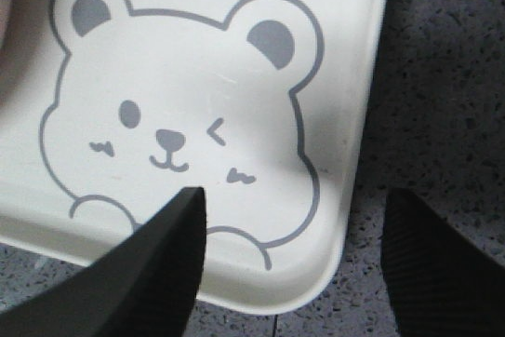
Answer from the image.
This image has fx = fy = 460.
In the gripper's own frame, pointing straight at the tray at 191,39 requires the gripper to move up.
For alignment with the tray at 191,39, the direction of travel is left.
